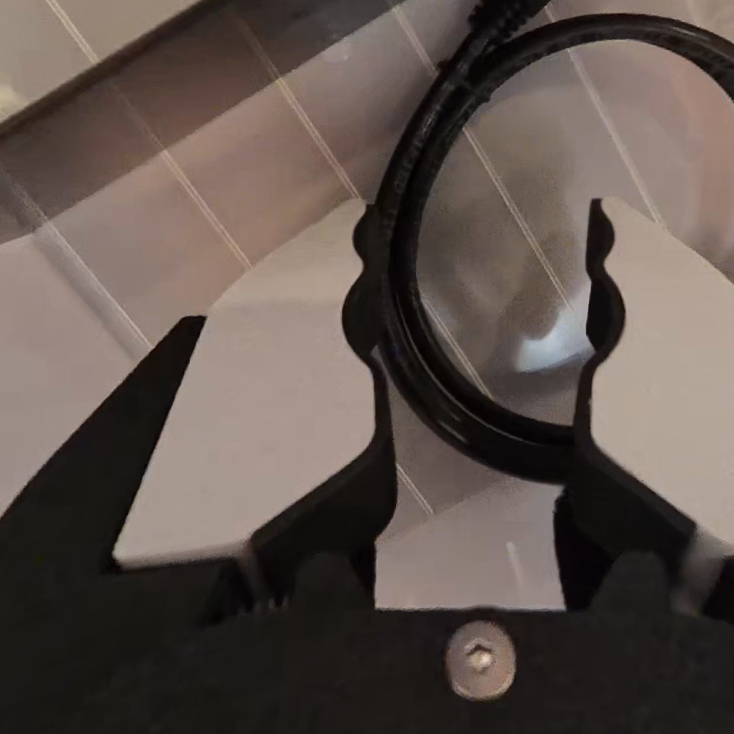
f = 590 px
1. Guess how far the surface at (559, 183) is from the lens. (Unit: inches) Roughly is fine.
Seen from the camera, the surface at (559, 183) lies at a depth of 6 inches.
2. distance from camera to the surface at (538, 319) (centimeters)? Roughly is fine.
The surface at (538, 319) sits 17 centimeters from the camera.
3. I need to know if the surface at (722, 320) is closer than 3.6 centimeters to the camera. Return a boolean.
False
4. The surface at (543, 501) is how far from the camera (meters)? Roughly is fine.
From the viewpoint of this photo, the surface at (543, 501) is 0.19 meters away.
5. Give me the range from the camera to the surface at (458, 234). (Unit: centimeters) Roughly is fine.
The surface at (458, 234) has a depth from the camera of 16 centimeters.
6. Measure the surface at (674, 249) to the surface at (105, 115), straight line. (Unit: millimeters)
Between the surface at (674, 249) and the surface at (105, 115), the distance is 125 millimeters.
